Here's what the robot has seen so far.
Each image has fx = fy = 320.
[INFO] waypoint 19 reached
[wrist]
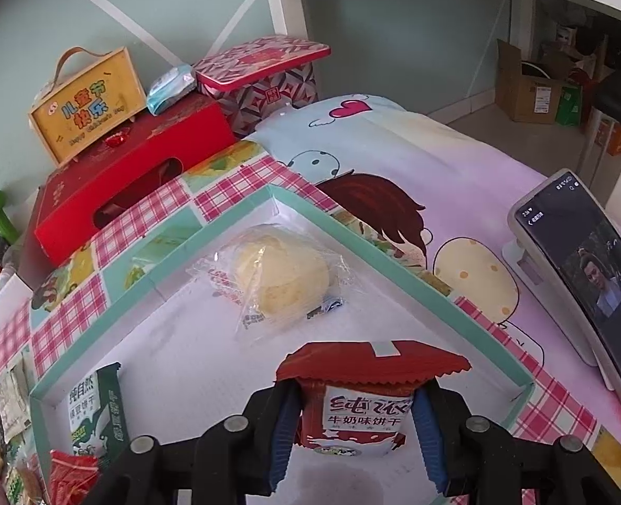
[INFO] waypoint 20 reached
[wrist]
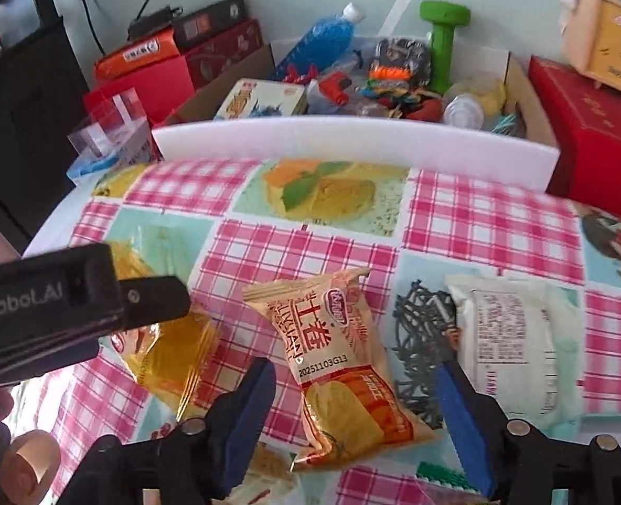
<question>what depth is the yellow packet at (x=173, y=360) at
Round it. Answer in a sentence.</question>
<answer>Looking through the camera, the yellow packet at (x=173, y=360) is about 14 cm away.</answer>
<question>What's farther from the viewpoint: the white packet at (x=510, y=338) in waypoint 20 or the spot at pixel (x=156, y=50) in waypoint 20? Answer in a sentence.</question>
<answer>Depth comparison of the white packet at (x=510, y=338) in waypoint 20 and the spot at pixel (x=156, y=50) in waypoint 20: the farther is the spot at pixel (x=156, y=50) in waypoint 20.</answer>
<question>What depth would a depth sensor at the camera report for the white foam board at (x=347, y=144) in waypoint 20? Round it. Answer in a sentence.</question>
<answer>In camera coordinates, the white foam board at (x=347, y=144) in waypoint 20 has a depth of 25 cm.</answer>
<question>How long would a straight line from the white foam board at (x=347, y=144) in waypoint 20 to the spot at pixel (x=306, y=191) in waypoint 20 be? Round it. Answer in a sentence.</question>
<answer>The white foam board at (x=347, y=144) in waypoint 20 and the spot at pixel (x=306, y=191) in waypoint 20 sit about 6 cm from each other.</answer>
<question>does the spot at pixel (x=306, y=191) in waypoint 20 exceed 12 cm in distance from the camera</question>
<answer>Yes</answer>
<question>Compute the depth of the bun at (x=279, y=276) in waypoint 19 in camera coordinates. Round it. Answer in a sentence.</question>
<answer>In camera coordinates, the bun at (x=279, y=276) in waypoint 19 has a depth of 18 cm.</answer>
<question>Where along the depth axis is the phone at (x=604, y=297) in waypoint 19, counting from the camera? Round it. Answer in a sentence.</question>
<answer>Measured from the camera, the phone at (x=604, y=297) in waypoint 19 is 13 cm away.</answer>
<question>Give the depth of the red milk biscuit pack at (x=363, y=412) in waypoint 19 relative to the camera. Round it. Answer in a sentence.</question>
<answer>The red milk biscuit pack at (x=363, y=412) in waypoint 19 has a depth from the camera of 10 cm.</answer>
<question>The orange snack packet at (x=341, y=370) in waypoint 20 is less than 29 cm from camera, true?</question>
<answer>Yes</answer>
